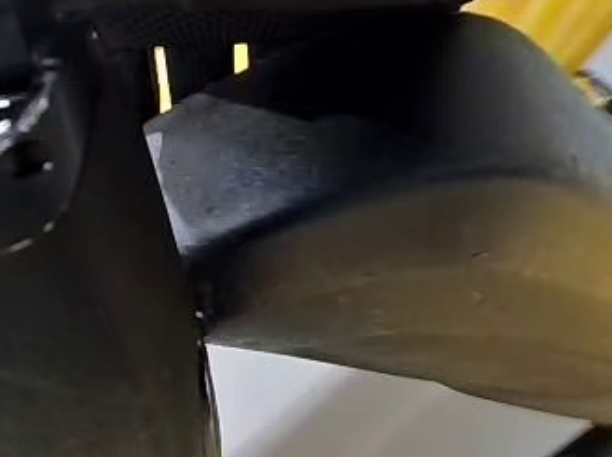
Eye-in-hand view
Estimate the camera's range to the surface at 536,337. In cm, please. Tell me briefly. The surface at 536,337 sits 11.6 centimeters from the camera.
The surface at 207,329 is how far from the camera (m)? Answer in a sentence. The z-distance from the camera to the surface at 207,329 is 0.091 meters.
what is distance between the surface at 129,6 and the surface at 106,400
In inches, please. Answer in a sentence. A straight line from the surface at 129,6 to the surface at 106,400 would be 2.0 inches long.
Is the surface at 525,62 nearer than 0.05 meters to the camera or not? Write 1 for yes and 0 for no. 0
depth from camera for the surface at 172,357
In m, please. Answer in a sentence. In camera coordinates, the surface at 172,357 has a depth of 0.077 meters.
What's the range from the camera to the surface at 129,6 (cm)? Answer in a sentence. In this image, the depth of the surface at 129,6 is roughly 5.8 centimeters.
